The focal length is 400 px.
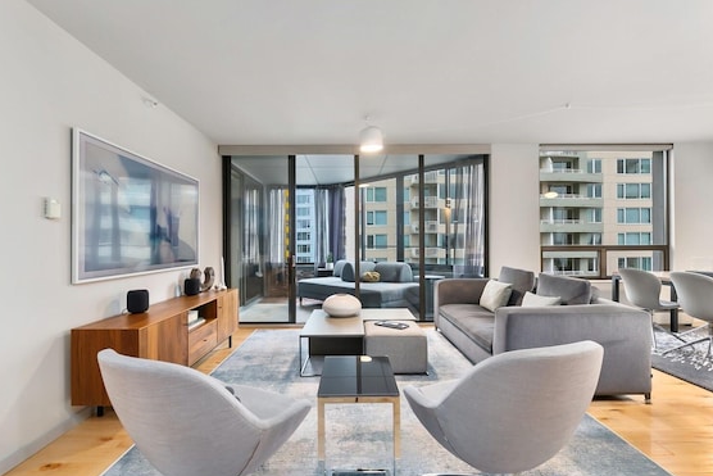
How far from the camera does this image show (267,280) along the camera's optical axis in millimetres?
5594

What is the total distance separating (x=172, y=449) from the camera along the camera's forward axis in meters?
1.41

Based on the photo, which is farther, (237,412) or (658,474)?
(658,474)

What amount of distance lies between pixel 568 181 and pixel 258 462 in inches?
212

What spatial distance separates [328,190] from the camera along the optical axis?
238 inches

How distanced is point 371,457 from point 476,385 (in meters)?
0.93

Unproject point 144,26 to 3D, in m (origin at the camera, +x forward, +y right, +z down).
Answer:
(2.46, -1.28, -1.28)

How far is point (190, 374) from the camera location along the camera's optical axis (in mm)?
1340

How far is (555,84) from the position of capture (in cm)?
335

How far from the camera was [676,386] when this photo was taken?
10.1 ft

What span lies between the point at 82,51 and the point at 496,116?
3585 mm

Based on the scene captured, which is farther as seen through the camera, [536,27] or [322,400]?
[536,27]

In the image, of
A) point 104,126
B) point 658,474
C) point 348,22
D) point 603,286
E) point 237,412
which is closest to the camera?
point 237,412

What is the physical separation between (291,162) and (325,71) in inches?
98.1

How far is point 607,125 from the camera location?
4.52 m

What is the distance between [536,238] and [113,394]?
5105 millimetres

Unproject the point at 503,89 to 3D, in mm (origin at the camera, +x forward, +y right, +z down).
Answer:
(3453, 1250, -1264)

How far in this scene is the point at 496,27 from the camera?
2491 mm

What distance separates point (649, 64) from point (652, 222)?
11.0 feet

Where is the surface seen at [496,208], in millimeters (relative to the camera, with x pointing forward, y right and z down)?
(5306, 1856, -385)

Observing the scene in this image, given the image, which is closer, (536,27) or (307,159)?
(536,27)

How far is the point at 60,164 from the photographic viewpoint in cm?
241

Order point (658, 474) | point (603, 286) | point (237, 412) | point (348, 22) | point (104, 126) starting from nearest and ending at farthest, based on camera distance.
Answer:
point (237, 412), point (658, 474), point (348, 22), point (104, 126), point (603, 286)
